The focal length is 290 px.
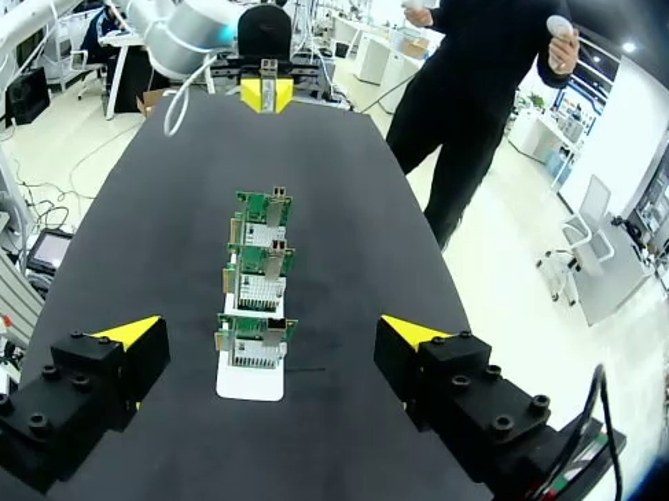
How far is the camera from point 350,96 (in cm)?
307.9

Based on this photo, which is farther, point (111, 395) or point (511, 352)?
point (511, 352)

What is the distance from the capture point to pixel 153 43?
1.103ft

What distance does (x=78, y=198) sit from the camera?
1210mm

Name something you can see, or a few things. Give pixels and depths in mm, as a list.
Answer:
- boards (258,268): 286 mm

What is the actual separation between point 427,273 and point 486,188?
2.482m

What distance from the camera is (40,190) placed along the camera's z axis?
1129 mm

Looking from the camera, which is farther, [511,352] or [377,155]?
[511,352]

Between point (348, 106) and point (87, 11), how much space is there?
3420 millimetres

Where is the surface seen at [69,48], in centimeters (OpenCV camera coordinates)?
(-297.9, -232.7, 164.3)

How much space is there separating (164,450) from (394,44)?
365.0cm

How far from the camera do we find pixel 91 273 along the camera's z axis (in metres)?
0.322

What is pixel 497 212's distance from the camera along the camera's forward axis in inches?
90.32

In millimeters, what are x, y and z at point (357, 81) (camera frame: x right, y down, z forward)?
(413, -2332, 3580)

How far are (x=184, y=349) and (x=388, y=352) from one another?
0.969ft

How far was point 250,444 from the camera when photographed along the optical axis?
0.267 metres

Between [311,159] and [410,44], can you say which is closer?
[311,159]

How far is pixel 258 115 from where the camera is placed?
710 millimetres
